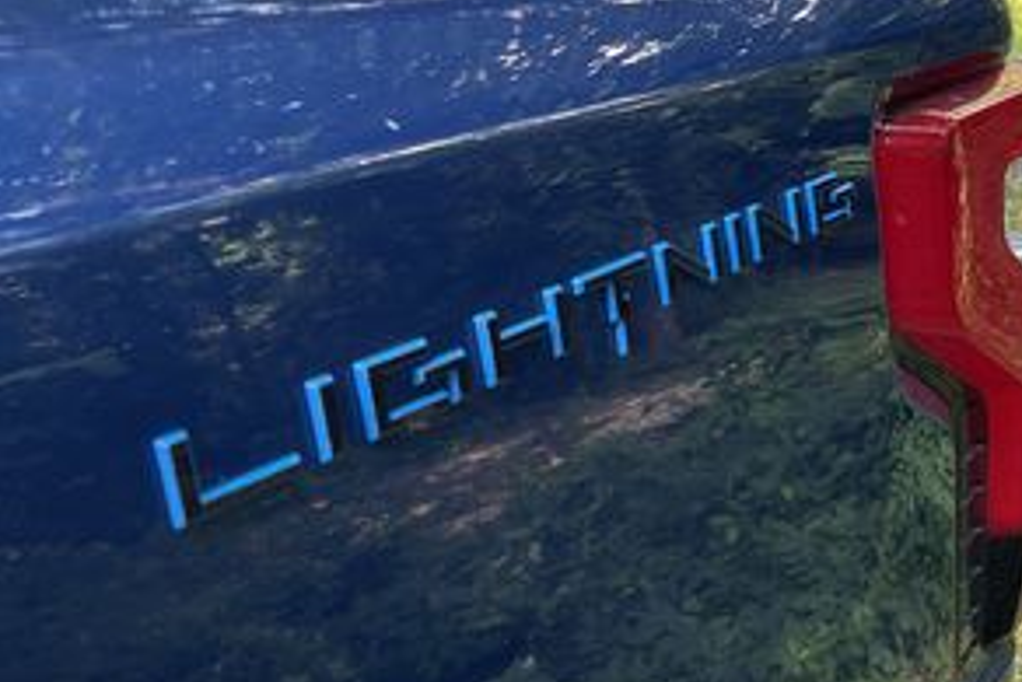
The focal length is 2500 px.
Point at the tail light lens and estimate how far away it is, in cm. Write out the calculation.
Location: (974, 316)
Edges: (946, 85), (1009, 631)
Span in pixels = √((1009 − 946)² + (631 − 85)²) = 550 px
Real span ≈ 40.7 cm
Distance = focal length × real span / span in pixels = 2500 × 40.7 / 550 = 185.0 cm
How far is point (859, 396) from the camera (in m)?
1.793
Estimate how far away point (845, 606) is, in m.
1.796
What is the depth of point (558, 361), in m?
1.626
